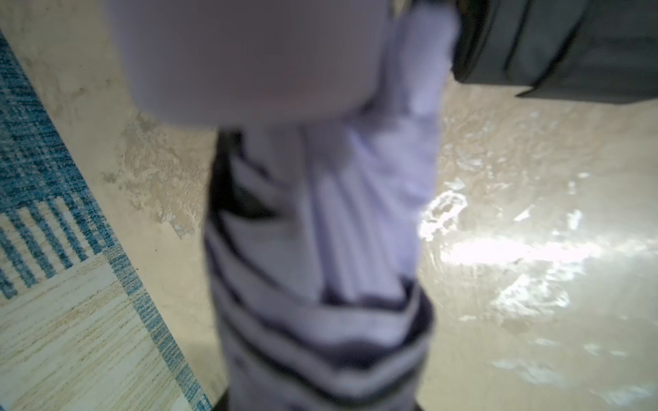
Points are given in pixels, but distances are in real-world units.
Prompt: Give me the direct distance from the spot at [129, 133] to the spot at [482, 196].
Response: 226 mm

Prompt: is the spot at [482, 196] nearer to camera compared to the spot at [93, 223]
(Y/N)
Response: Y

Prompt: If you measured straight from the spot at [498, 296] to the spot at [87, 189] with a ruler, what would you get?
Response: 324 mm

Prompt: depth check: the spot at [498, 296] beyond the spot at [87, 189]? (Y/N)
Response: N

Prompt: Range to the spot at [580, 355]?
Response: 123 mm

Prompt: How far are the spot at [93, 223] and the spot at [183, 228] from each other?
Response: 125 mm

